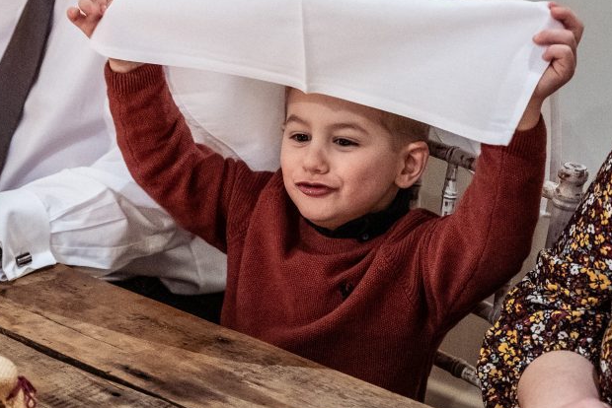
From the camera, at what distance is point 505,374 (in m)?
1.21

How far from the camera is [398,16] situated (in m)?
1.24

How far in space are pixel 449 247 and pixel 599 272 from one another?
226 millimetres

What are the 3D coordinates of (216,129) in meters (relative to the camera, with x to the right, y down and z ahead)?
(-0.13, -0.11, 1.59)

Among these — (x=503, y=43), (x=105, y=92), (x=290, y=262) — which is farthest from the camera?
(x=105, y=92)

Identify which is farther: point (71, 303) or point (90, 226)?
point (90, 226)

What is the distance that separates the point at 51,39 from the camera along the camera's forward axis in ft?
6.11

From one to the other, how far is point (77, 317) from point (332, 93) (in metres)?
0.42

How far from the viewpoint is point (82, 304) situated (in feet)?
4.43

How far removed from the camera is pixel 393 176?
4.84ft

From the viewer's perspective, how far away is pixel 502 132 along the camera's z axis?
47.6 inches

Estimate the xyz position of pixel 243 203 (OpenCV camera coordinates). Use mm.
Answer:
(-92, -1, 1592)

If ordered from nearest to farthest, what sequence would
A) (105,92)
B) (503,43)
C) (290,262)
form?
(503,43) < (290,262) < (105,92)

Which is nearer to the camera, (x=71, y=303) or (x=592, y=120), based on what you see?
(x=71, y=303)

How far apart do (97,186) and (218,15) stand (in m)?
0.42

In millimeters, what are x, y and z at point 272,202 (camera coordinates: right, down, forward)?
(-47, -2, 1545)

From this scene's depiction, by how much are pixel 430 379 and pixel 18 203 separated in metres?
1.32

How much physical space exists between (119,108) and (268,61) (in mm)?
292

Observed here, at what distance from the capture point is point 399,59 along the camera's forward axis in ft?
4.15

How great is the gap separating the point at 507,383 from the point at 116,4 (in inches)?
26.7

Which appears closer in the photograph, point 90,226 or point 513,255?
point 513,255

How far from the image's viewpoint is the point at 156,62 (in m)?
1.41

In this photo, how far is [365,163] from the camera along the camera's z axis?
1.43 metres
